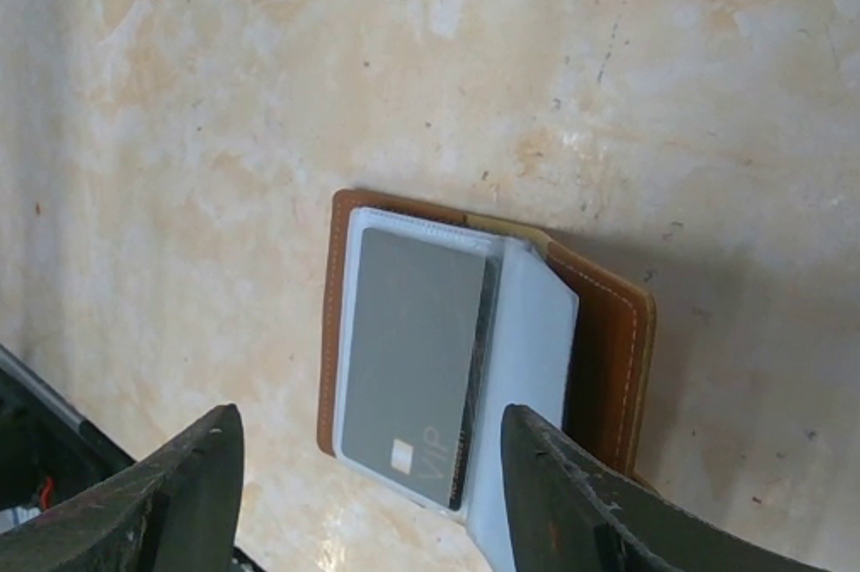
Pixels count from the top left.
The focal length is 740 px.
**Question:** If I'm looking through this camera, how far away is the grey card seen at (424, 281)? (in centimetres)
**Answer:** The range from the camera to the grey card seen at (424, 281) is 23.7 cm.

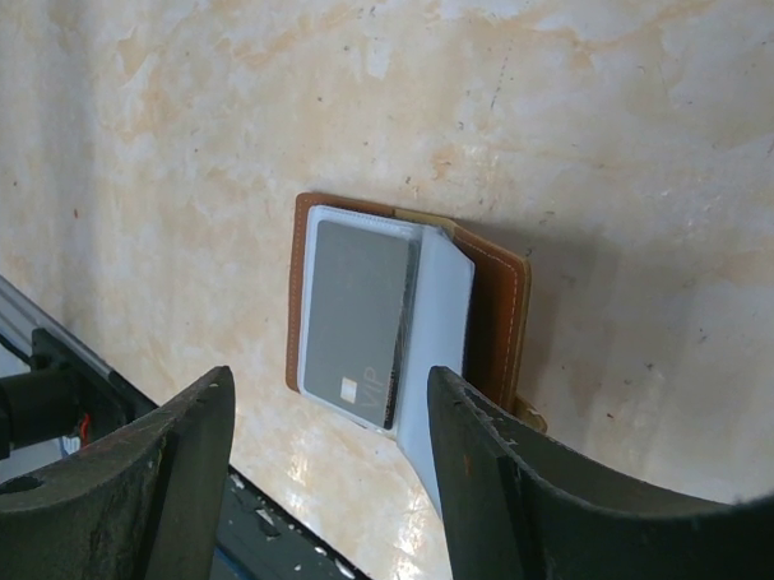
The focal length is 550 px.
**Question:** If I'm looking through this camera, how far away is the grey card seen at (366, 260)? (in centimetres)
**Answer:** The range from the camera to the grey card seen at (366, 260) is 23.8 cm.

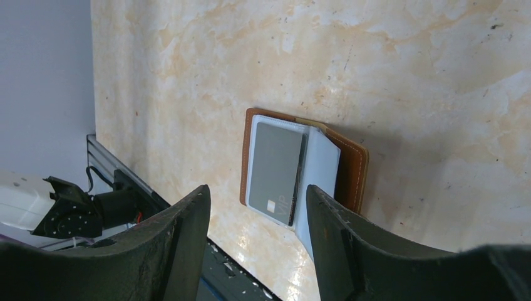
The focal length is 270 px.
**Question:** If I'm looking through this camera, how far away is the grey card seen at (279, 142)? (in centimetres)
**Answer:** The range from the camera to the grey card seen at (279, 142) is 23.8 cm.

